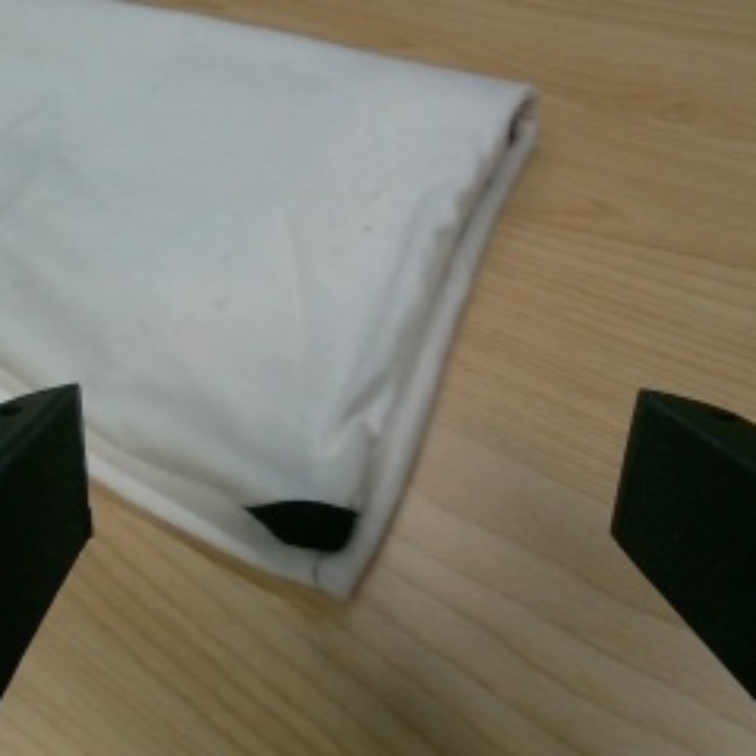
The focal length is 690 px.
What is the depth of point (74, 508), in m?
0.096
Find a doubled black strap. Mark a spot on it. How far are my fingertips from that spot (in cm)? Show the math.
Where the fingertips would meet: at (342, 430), depth ≈ 11.2 cm
Doubled black strap: at (310, 524), depth ≈ 14.5 cm
Ahead = object depth - fingertip depth = 14.5 - 11.2 = 3.3 cm
Right of the fingertips ≈ -0.4 cm
Down from the fingertips ≈ 2.2 cm
Distance = √(ahead² + right² + down²) = √(3.3² + (-0.4)² + 2.2²) = 4.0 cm
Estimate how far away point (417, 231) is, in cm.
18.6
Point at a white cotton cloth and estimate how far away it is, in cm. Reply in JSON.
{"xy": [143, 203], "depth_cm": 22.2}
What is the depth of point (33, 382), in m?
0.189
